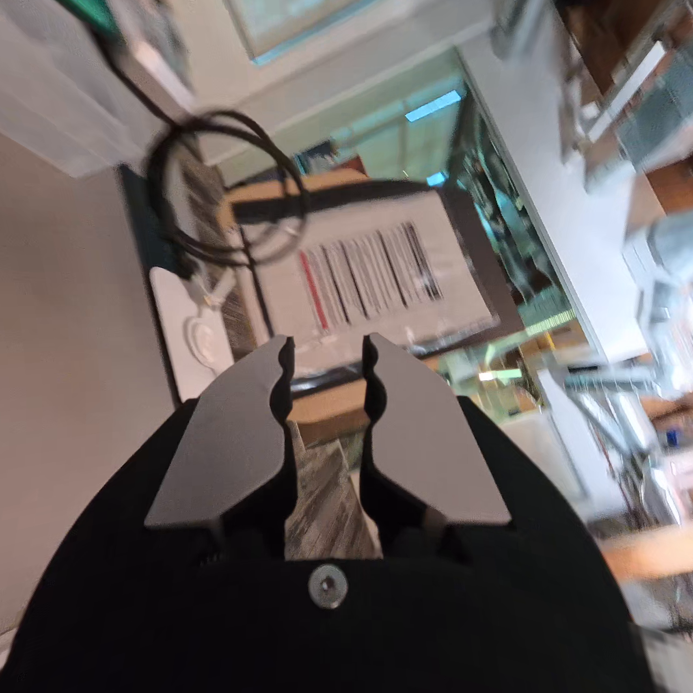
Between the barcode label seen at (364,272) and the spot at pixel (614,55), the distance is 3.676 meters.
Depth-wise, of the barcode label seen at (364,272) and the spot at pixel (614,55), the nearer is the barcode label seen at (364,272).
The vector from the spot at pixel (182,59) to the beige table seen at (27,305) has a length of 0.268 meters.
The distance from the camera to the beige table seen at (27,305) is 0.274 meters.
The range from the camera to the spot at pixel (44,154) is 0.343 meters.
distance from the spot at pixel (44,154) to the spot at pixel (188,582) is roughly 0.485 meters
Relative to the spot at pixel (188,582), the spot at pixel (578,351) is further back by 2.742 meters.
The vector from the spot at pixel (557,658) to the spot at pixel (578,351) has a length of 3.329 meters.
